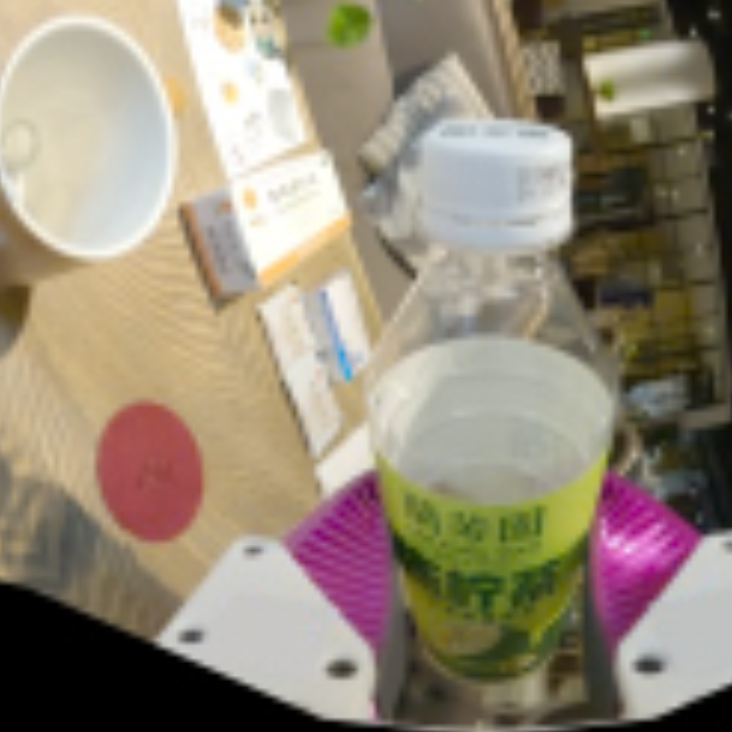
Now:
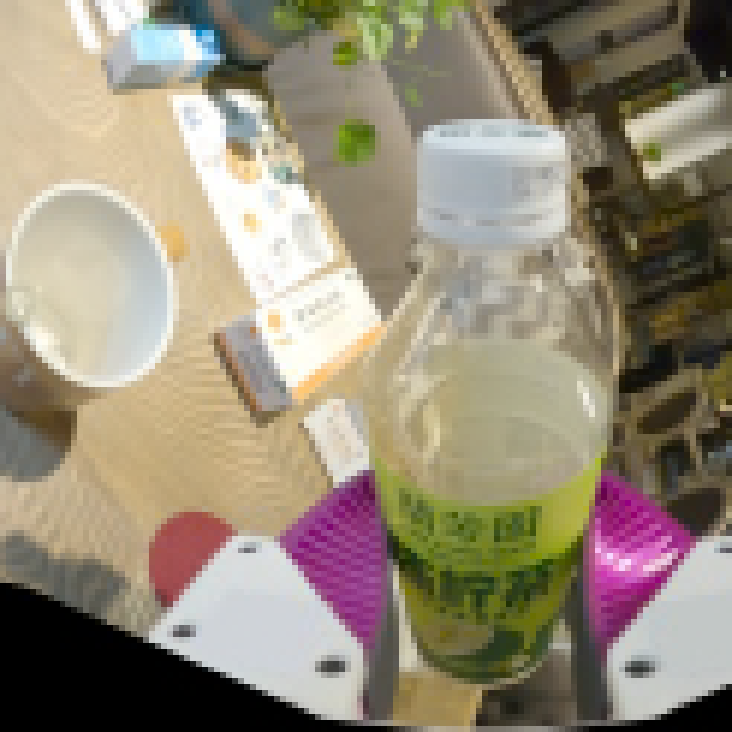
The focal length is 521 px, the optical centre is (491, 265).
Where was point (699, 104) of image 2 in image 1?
[663, 55]
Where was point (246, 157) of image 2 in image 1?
[234, 25]
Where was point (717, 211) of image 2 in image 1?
[658, 160]
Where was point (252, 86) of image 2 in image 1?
out of view
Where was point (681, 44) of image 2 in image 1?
out of view
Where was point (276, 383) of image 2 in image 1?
[243, 266]
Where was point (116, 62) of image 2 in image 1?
out of view
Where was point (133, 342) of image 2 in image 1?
[118, 205]
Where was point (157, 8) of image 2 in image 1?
out of view
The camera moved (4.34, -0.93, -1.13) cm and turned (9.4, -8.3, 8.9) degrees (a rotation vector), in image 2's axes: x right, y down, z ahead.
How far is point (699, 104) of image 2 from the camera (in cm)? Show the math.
Same point in image 1: (663, 55)
Lens distortion: too large to triangulate
Estimated depth ≈ 467.6 cm
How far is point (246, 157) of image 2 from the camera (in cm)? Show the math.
Same point in image 1: (234, 25)
Lens distortion: too large to triangulate
Estimated depth ≈ 47.0 cm
